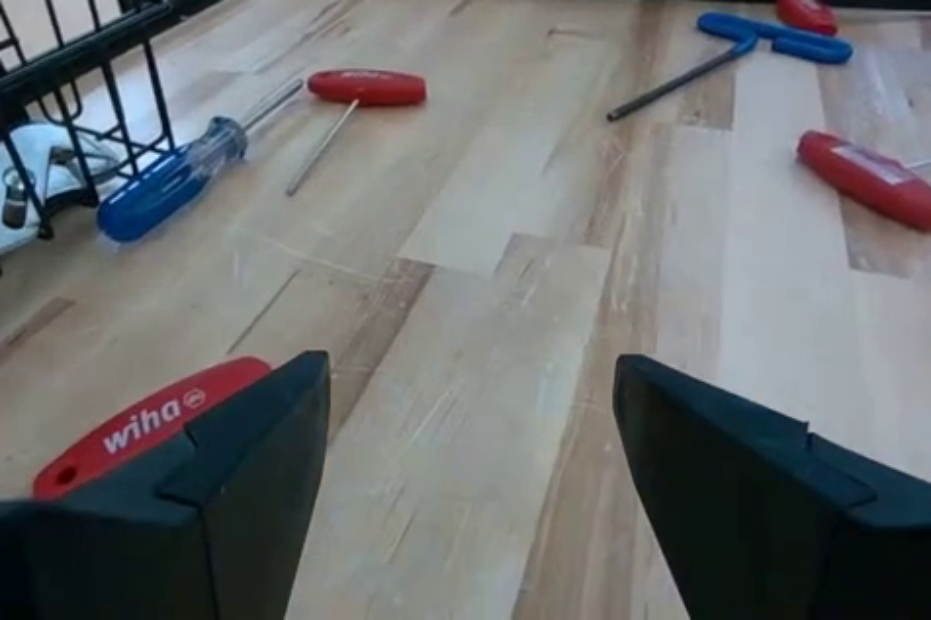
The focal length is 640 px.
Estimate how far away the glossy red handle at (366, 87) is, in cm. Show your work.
Physical size: about 7.8 cm
Endpoints: (308, 87), (425, 87)
Size in the image = 425 - 308 = 117 px
Distance = focal length * physical size / size in the image = 640 * 7.8 / 117 = 42.7 cm
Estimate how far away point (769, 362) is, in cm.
22.1
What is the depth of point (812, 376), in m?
0.215
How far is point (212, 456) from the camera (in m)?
0.069
